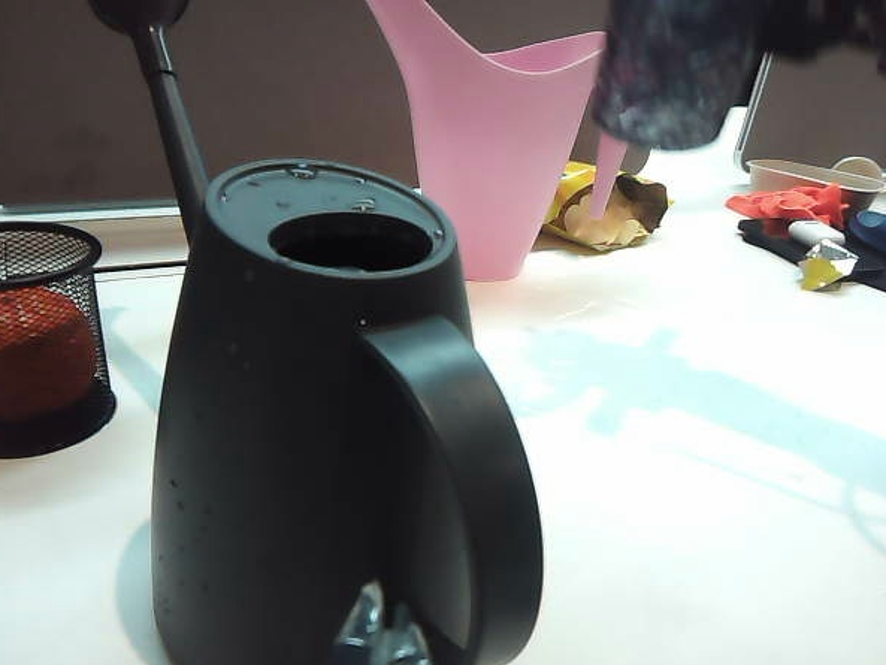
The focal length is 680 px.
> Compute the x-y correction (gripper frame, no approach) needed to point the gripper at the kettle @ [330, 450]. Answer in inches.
1.0 left and 1.5 down
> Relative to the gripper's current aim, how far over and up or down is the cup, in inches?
4.5 right and 1.7 up
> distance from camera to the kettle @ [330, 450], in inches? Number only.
7.6
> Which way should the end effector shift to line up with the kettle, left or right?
left
